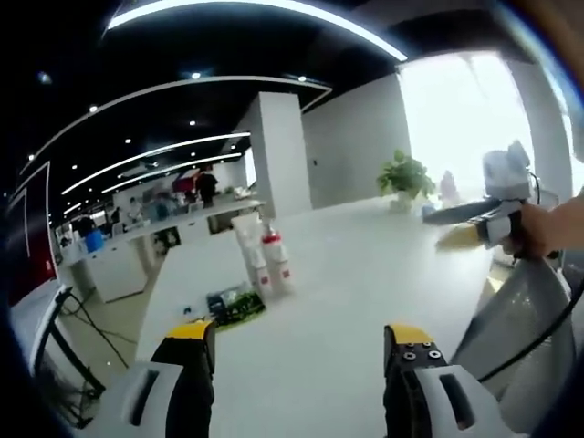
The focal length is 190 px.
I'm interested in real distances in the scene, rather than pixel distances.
the spot at pixel (396, 145) / the spot at pixel (397, 250) distance: 7 ft
range the spot at pixel (203, 93) to the spot at pixel (460, 177): 12 ft
the spot at pixel (460, 177) distance from viewpoint: 5 ft
the spot at pixel (326, 316) depth (from camera): 1 ft
the spot at pixel (396, 145) camera depth: 7 ft
direct distance the spot at pixel (167, 374)–the spot at pixel (259, 197): 10 ft
sensor-to-spot at pixel (259, 197) distance: 10 ft
